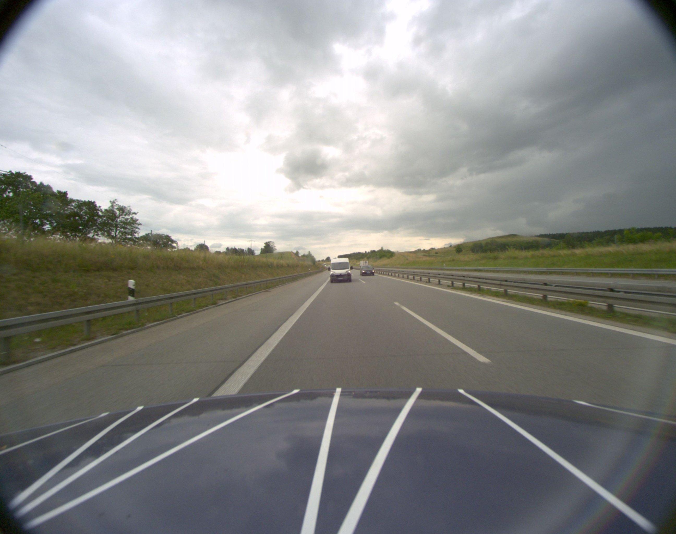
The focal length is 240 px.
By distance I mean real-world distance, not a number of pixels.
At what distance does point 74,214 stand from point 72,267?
37196 mm

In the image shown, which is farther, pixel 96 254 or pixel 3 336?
pixel 96 254

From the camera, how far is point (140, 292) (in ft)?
30.5

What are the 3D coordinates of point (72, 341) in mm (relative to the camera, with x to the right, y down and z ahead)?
(-6291, 1685, 5597)

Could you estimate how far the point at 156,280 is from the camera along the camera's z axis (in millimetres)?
10978

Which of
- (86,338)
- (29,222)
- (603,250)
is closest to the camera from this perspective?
(86,338)

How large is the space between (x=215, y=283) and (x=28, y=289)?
8.12 metres

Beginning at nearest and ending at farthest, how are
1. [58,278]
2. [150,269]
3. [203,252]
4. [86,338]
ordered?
[86,338] → [58,278] → [150,269] → [203,252]

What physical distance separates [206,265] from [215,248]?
181 inches

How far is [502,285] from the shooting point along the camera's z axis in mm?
9995

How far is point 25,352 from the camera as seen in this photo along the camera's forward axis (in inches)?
188

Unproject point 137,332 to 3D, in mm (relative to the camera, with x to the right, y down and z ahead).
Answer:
(-5566, 1714, 6533)

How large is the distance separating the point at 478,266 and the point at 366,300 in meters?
34.2

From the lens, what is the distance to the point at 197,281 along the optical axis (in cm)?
1353

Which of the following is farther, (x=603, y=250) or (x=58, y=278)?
(x=603, y=250)

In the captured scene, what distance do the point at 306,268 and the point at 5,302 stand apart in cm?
5172

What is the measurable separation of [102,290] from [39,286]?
1450 millimetres

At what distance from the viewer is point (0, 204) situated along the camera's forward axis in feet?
103

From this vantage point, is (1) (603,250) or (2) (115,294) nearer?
(2) (115,294)

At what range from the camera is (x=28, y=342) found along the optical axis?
16.8ft

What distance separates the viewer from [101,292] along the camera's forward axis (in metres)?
8.08

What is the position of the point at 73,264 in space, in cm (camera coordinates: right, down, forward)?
(-933, -20, 832)

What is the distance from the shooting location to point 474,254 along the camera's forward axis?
45.2m
